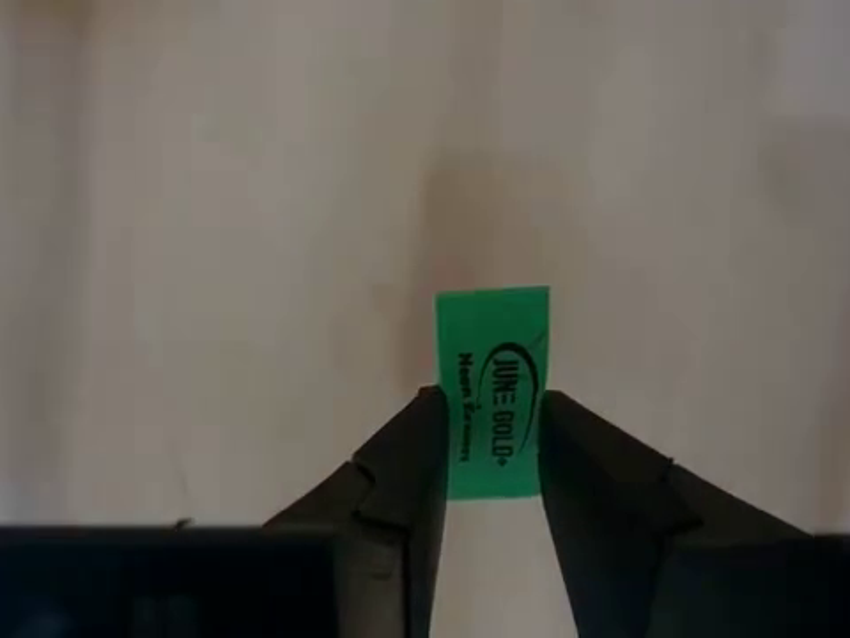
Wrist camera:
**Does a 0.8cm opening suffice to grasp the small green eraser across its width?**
nope

